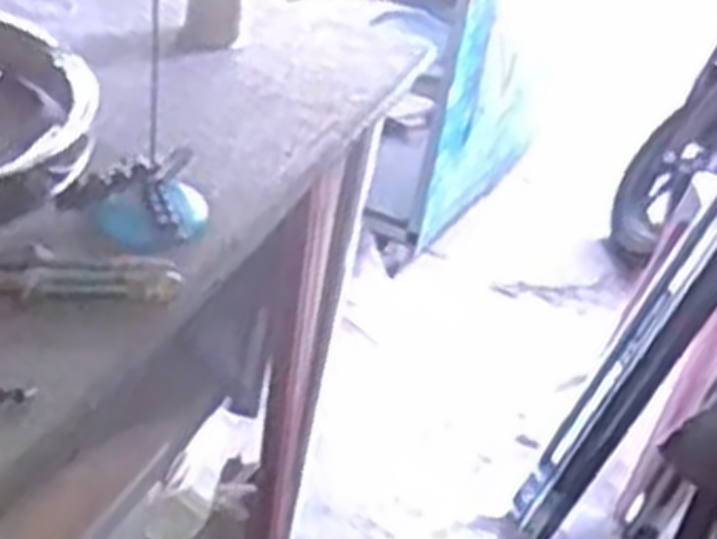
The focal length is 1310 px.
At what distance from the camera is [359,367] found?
2.633 metres

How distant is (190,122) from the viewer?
1.128m

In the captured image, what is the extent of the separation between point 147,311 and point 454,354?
198.8 centimetres

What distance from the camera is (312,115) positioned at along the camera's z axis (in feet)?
3.748

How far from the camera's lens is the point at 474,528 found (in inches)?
91.67

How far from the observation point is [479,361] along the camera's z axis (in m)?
2.826

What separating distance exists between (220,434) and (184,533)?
0.124 meters

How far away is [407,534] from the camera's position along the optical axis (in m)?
2.276

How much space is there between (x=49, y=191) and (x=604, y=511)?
161.0 centimetres

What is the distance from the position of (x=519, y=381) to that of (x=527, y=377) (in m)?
0.022

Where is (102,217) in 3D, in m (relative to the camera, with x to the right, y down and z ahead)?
(-0.184, -0.038, 0.932)

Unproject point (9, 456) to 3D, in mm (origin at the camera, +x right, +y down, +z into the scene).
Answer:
(-201, 107, 731)

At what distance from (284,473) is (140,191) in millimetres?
571

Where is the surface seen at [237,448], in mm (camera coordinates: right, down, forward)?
(-140, 207, 1506)

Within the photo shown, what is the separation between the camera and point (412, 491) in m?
2.377

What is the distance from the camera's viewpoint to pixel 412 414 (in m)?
2.573

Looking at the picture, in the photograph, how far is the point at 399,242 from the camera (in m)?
2.951
